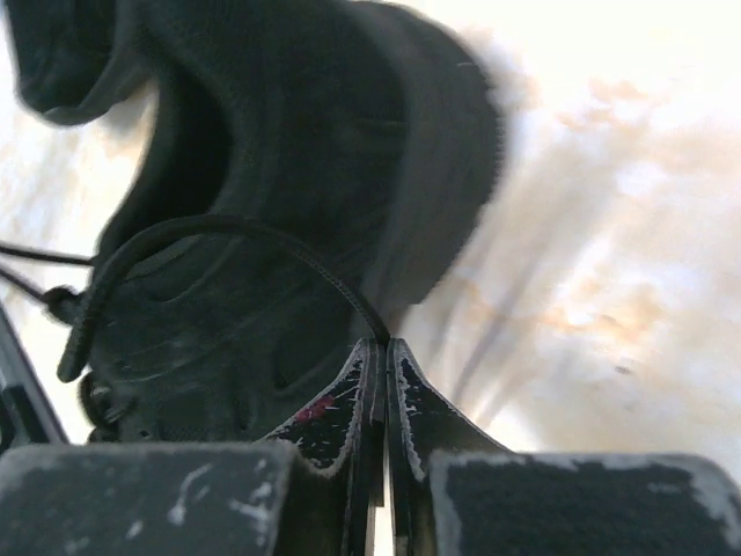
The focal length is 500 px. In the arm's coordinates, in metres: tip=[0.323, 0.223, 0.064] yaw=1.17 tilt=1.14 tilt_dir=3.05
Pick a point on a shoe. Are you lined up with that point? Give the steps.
Shoe: pixel (79, 68)
Spot straight below the gripper: (460, 355)
Offset right in the picture ≈ -0.231 m
Offset up in the picture ≈ 0.175 m
Picture right, in the arm's axes = (cos(yaw), sin(yaw)) = (cos(1.17), sin(1.17)) = (0.390, 0.921)
Picture up, in the arm's axes = (-sin(yaw), cos(yaw)) = (-0.921, 0.390)
Move = offset right × picture right + offset up × picture up = -0.231 × (0.390, 0.921) + 0.175 × (-0.921, 0.390) = (-0.251, -0.145) m
New position = tip + move = (0.323, 0.223) + (-0.251, -0.145) = (0.072, 0.078) m
Length of the move = √((-0.251)² + (-0.145)²) = 0.290 m
Lined up (within 0.02 m)? 0.290 ≥ 0.02, so no
